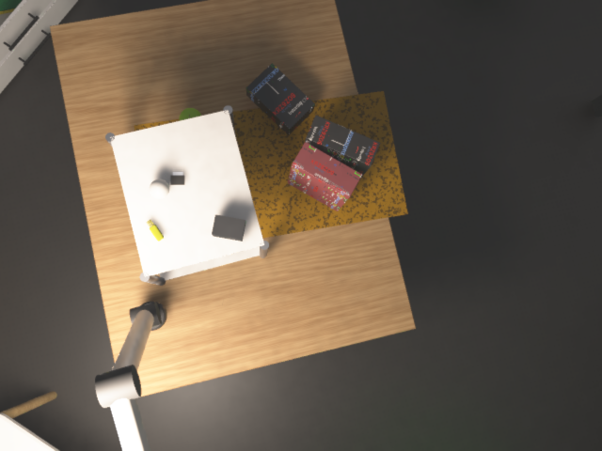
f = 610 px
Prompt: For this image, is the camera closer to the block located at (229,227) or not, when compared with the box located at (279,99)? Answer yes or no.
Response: yes

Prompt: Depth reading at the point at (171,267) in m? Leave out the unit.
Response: 1.32

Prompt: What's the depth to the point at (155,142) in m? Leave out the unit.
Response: 1.35

